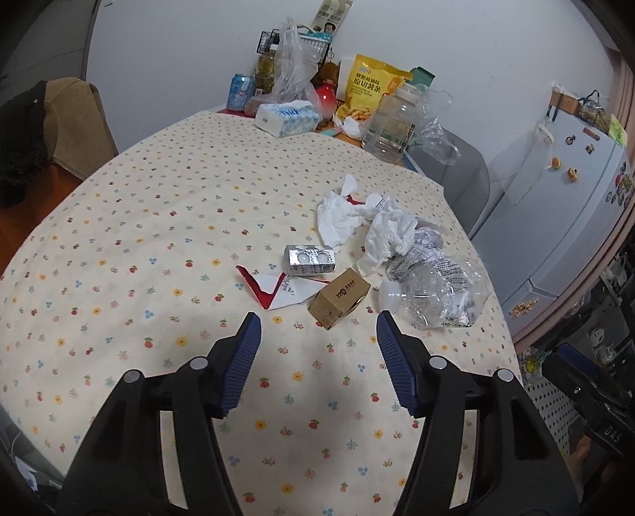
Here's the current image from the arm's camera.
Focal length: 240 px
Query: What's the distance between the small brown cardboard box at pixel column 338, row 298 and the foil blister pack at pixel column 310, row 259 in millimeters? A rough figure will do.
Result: 46 mm.
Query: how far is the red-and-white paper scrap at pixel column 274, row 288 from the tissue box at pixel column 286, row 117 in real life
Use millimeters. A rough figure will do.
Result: 416 mm.
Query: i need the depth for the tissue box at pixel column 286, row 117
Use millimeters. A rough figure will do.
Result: 467 mm.
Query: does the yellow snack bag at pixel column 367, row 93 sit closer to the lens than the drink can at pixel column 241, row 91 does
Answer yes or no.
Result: No.
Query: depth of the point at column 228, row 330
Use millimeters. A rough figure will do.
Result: 176 mm.
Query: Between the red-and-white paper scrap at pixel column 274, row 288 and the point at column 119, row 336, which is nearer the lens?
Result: The point at column 119, row 336.
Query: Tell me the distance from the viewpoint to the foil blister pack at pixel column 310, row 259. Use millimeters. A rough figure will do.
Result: 218 mm.
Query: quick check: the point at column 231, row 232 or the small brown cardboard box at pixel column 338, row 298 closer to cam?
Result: The small brown cardboard box at pixel column 338, row 298.
